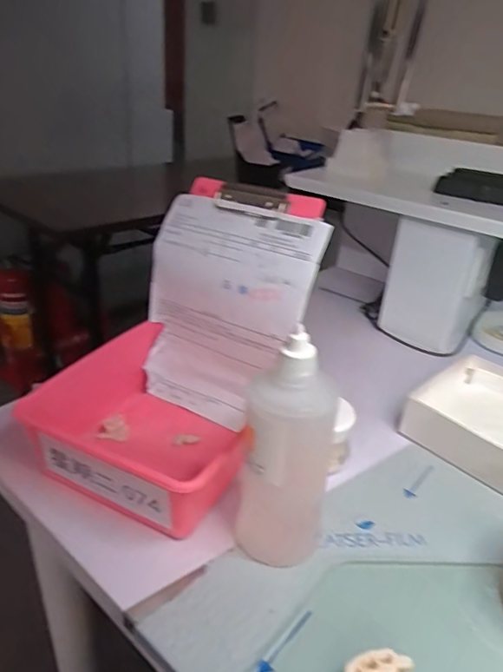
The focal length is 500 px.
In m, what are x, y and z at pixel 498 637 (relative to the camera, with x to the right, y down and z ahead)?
(0.144, 0.176, 0.293)

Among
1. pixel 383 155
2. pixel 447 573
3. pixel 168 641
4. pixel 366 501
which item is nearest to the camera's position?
pixel 168 641

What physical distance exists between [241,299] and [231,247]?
4.8cm

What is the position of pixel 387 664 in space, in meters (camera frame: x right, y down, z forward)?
(0.070, 0.169, 0.259)

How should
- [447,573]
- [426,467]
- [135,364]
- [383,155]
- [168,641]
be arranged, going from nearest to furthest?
[168,641]
[447,573]
[426,467]
[135,364]
[383,155]

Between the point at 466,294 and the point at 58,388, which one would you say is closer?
the point at 58,388

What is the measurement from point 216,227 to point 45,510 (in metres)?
0.310

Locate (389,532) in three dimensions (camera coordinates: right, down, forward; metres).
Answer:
(0.099, 0.140, 0.359)

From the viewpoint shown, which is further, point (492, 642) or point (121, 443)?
point (121, 443)

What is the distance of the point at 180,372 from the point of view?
0.492m

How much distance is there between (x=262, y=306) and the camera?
1.451 ft

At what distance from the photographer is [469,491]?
1.308 ft

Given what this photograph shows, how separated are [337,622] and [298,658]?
0.109 feet

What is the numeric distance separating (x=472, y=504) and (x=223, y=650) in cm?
21.9

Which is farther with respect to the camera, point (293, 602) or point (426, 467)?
point (426, 467)

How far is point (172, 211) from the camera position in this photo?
473 mm

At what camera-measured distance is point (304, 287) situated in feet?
1.379

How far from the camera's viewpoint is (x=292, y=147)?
2257mm

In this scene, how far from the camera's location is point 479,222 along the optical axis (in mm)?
574

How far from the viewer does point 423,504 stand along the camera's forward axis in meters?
0.386

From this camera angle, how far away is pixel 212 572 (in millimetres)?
324

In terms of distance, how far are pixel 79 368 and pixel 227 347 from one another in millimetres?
129

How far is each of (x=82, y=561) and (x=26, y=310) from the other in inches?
66.74
